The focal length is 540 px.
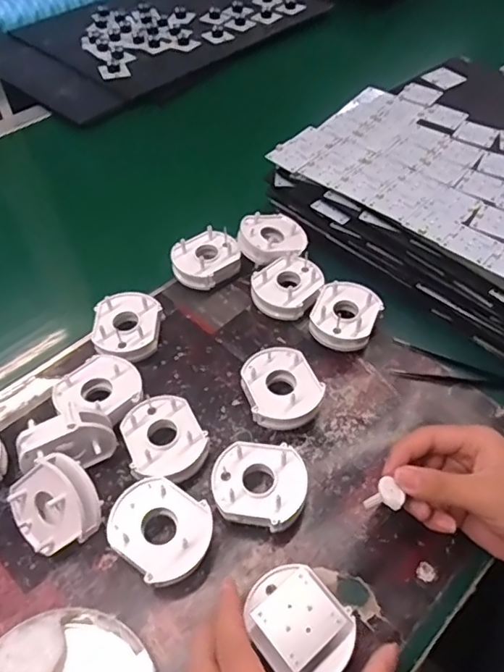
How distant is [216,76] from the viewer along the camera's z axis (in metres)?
0.890

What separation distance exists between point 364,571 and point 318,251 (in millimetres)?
347

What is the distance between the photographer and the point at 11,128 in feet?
2.626

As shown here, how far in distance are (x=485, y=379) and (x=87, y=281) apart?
0.815 metres

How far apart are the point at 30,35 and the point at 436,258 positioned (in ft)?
2.852

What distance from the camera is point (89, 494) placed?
1.226 ft

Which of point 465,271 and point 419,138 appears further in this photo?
point 419,138

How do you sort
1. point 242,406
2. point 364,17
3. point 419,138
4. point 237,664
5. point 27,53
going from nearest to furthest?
1. point 237,664
2. point 242,406
3. point 419,138
4. point 27,53
5. point 364,17

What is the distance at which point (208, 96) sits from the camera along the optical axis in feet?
2.938

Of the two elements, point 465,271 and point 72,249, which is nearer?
point 465,271

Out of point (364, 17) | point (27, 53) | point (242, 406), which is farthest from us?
point (364, 17)

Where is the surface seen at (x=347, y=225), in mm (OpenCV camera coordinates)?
(100, -115, 555)

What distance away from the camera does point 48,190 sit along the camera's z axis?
911 millimetres

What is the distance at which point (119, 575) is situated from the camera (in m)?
0.389

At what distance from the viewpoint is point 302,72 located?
3.362 feet

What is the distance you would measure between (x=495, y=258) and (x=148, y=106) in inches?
23.82

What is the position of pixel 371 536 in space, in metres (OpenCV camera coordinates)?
(0.089, 0.150, 0.401)

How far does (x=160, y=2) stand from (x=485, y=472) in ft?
3.390

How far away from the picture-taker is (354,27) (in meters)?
1.075

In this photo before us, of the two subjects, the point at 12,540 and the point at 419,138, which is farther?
the point at 419,138

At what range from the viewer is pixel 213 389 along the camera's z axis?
1.592 feet

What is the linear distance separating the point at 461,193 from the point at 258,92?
54.3 cm

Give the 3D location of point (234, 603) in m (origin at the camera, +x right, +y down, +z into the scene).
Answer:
(-0.011, 0.161, 0.322)
